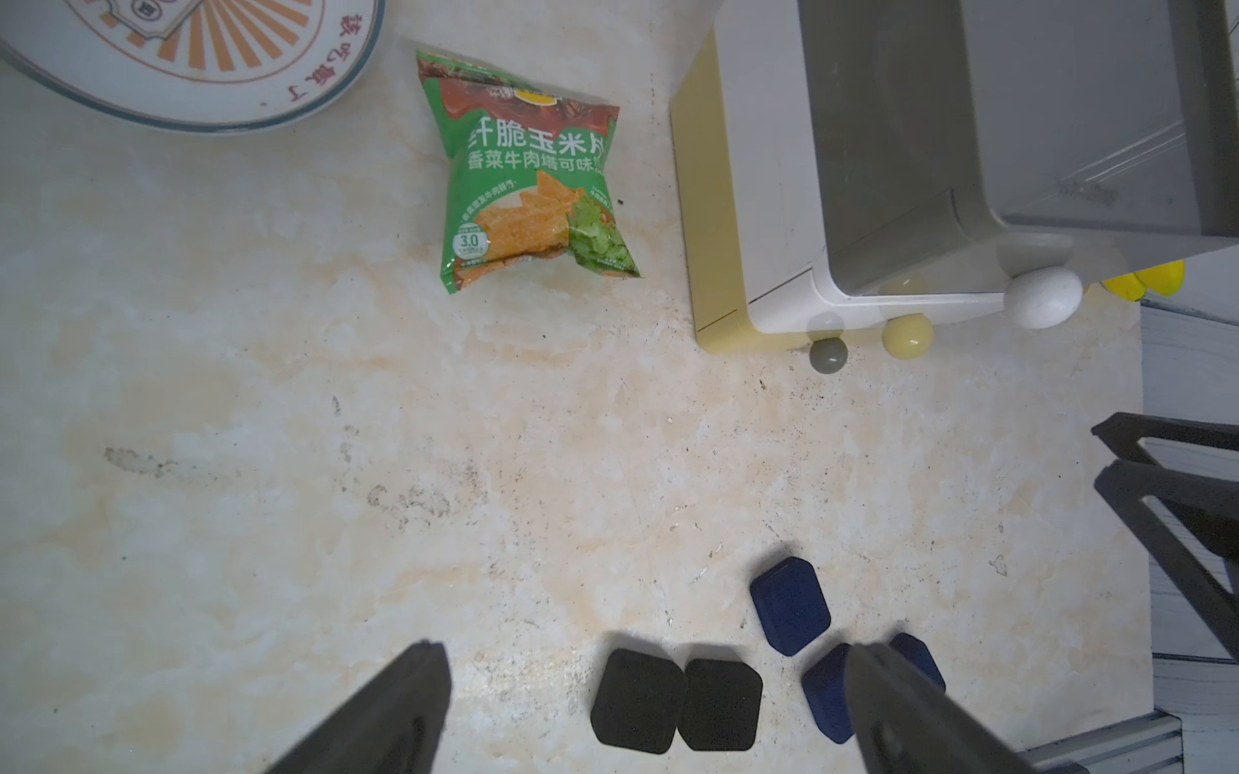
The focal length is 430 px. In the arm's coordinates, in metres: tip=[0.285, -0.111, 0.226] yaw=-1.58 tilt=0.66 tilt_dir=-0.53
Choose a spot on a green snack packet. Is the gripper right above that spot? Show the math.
Green snack packet: pixel (526, 143)
Where the gripper would land: (521, 517)
Error right in the picture ≈ -0.008 m
Error up in the picture ≈ 0.214 m
Picture right, in the arm's axes = (cos(yaw), sin(yaw)) = (cos(-1.58), sin(-1.58)) = (-0.009, -1.000)
Picture up, in the arm's axes = (-sin(yaw), cos(yaw)) = (1.000, -0.009)
Move = error right × picture right + error up × picture up = -0.008 × (-0.009, -1.000) + 0.214 × (1.000, -0.009) = (0.214, 0.006) m
Goal = tip + move = (0.285, -0.111) + (0.214, 0.006) = (0.499, -0.105) m
Length of the move = √(0.214² + 0.006²) = 0.214 m
Lined up (within 0.02 m)? 0.214 ≥ 0.02, so no
